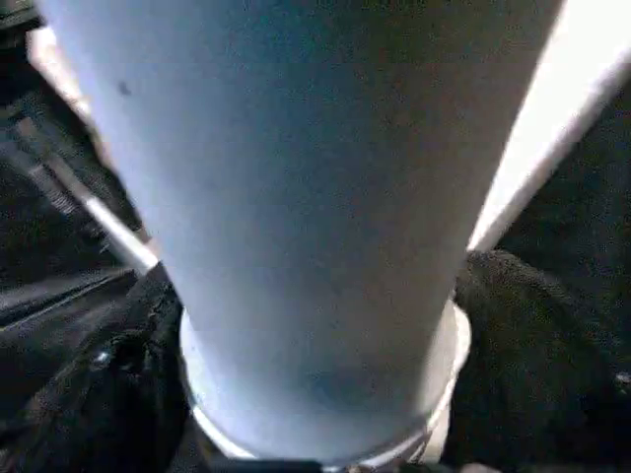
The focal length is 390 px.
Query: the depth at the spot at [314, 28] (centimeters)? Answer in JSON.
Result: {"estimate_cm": 3.2}
